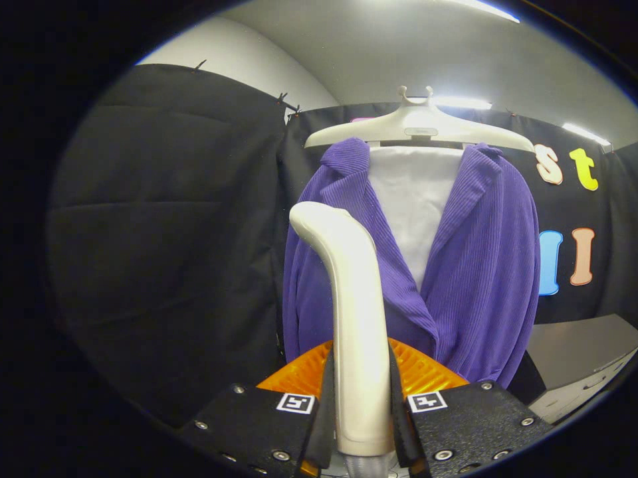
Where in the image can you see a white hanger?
(419,126)

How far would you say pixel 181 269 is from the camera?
0.619 m

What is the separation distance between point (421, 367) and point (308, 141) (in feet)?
1.315

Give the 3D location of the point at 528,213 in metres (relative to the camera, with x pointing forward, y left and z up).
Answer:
(0.178, -0.258, 0.043)

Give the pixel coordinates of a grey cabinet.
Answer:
[582,358]

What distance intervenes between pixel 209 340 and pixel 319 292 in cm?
67.9

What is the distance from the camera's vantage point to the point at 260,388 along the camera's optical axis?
67 millimetres

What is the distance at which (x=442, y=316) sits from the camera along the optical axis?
0.670 feet

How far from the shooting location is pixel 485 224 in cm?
19.6

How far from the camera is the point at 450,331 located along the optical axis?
0.631 ft

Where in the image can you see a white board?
(417, 199)

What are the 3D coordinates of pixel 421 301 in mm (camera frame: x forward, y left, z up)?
(200, -105, -75)

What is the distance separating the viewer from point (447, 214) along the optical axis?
0.727 feet

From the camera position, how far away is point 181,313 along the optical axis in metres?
0.606

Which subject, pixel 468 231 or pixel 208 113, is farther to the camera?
pixel 208 113

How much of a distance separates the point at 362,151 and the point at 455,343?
0.308 m

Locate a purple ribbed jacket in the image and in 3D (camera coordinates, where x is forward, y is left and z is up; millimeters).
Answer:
(480, 265), at (193, -178, -34)

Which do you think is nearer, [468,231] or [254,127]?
[468,231]

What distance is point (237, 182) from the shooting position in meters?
0.810

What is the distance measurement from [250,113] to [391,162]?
2.987 feet

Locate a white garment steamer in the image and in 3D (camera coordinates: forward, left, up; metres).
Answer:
(353, 318), at (0.106, -0.017, -0.048)
